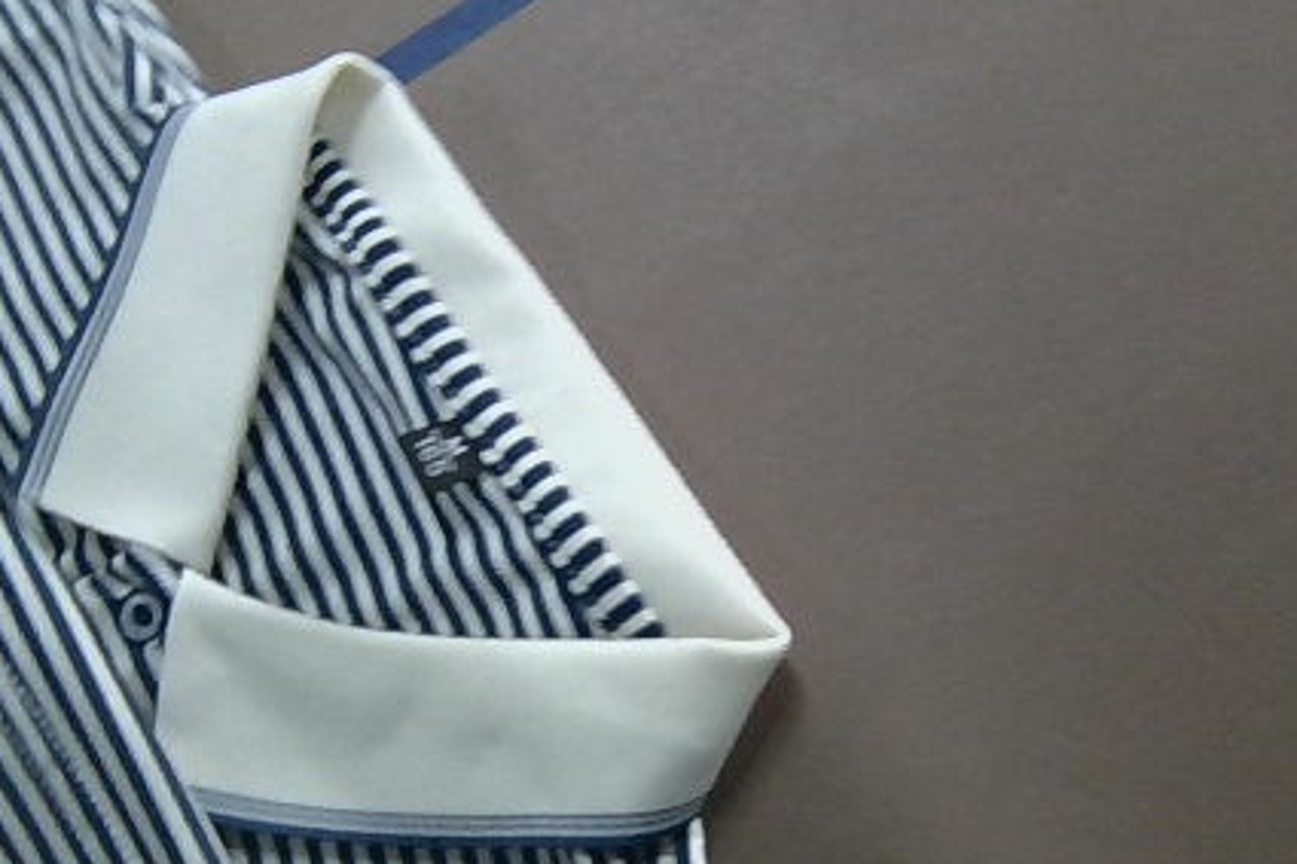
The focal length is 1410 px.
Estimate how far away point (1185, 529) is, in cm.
27.1
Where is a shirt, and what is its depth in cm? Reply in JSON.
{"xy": [239, 654], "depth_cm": 28.7}
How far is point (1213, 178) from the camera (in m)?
0.286
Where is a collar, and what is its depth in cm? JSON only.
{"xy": [300, 722], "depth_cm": 28.4}
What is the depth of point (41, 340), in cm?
31.1
